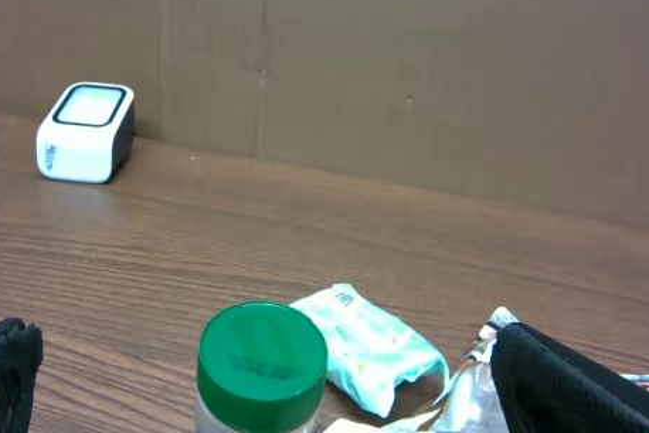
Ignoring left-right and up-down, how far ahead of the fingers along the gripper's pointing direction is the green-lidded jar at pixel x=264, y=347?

10.0 cm.

